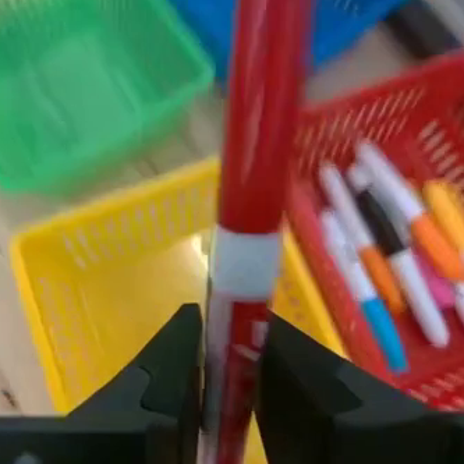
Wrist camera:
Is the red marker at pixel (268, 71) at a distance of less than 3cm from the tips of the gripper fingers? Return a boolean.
False
